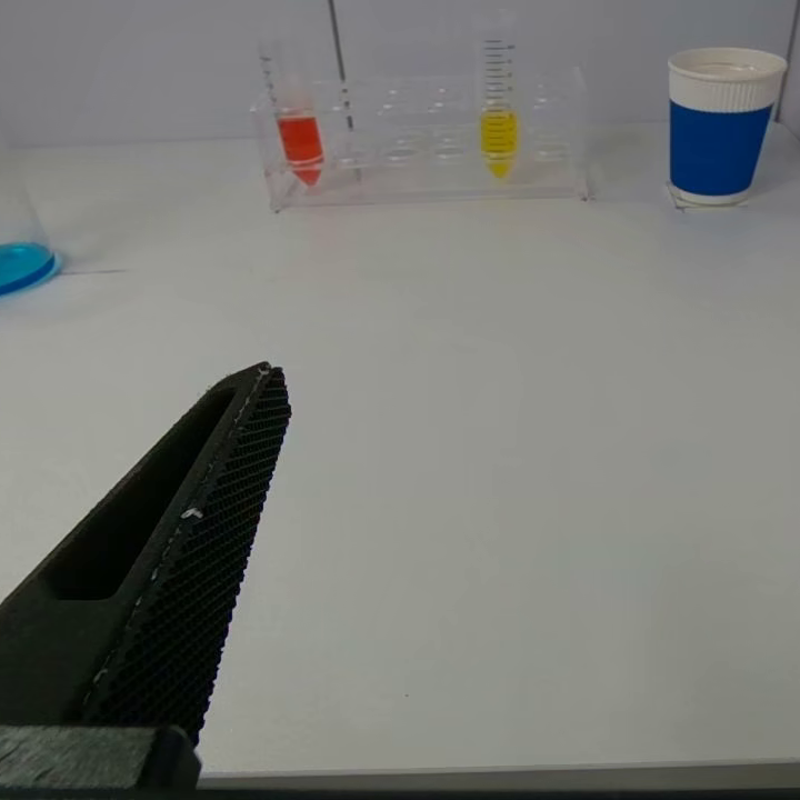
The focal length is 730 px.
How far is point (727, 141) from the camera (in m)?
0.481
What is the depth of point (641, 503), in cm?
29.2
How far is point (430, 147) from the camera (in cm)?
53.5
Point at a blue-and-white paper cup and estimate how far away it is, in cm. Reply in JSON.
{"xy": [723, 79], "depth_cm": 45.4}
